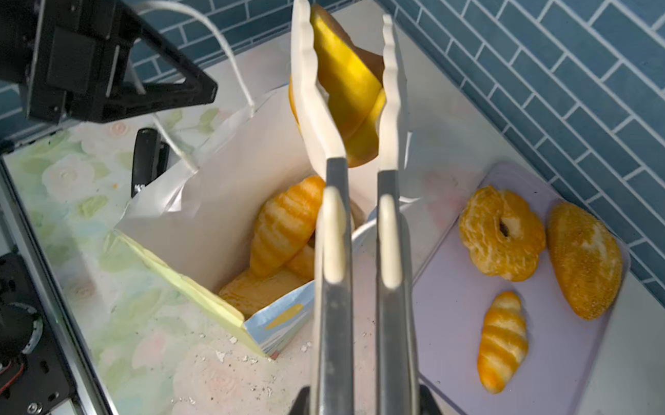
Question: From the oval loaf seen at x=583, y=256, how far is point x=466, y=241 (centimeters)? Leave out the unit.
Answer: 16.2

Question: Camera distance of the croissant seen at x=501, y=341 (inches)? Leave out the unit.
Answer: 18.0

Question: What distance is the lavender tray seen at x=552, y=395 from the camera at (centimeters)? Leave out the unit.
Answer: 46.7

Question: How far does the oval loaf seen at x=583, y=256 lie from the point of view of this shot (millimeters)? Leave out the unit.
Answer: 473

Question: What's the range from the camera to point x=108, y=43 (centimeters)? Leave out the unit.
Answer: 19.1

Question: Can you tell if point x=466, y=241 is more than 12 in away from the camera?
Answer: yes

